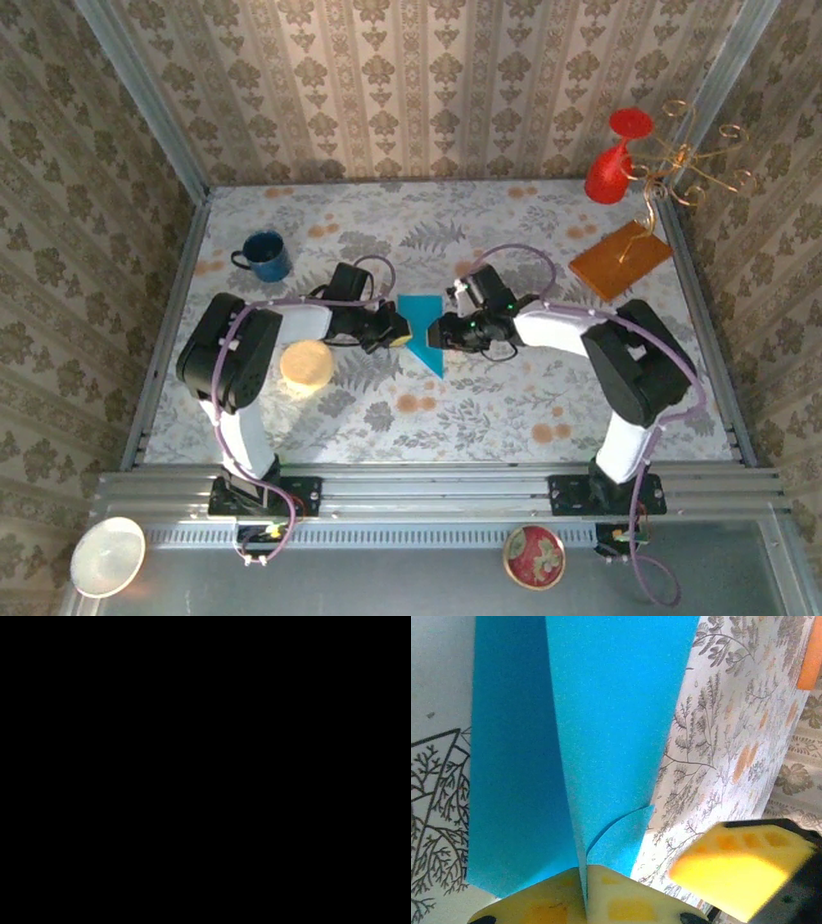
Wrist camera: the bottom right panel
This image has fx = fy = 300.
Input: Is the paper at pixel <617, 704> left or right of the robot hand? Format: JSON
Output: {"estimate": "right"}
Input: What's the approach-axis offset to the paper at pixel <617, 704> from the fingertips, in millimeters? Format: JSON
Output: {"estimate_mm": 31}
